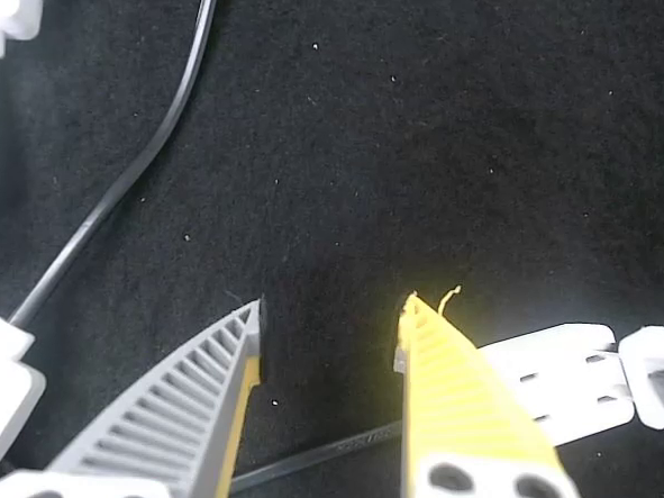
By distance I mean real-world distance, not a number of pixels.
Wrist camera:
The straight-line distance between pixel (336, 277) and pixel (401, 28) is 96mm.
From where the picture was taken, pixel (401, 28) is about 189mm away.
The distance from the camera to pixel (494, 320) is 172mm.
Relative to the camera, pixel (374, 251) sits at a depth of 170mm.
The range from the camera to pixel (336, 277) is 166mm.
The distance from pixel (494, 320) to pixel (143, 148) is 128mm.
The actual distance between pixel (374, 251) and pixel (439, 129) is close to 51mm.
